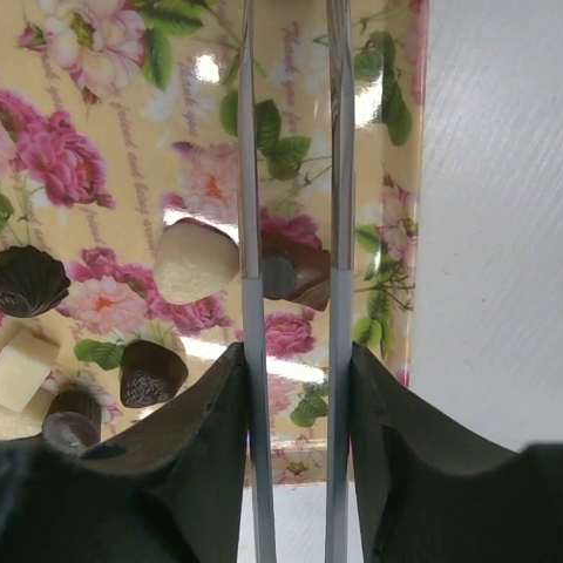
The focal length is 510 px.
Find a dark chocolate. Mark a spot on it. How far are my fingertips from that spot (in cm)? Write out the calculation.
Where the fingertips would meet: pixel (300, 346), depth ≈ 14.9 cm
Dark chocolate: pixel (153, 368), depth ≈ 22.2 cm
Ahead = object depth − fingertip depth = 22.2 − 14.9 = 7.3 cm
Right of the fingertips ≈ -6.5 cm
Down from the fingertips ≈ 1.9 cm
Distance = √(ahead² + right² + down²) = √(7.3² + (-6.5)² + 1.9²) = 10.0 cm
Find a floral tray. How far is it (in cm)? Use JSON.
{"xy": [53, 116], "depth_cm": 17.3}
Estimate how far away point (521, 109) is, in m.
0.180
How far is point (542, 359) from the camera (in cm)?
24.6
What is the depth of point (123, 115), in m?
0.173
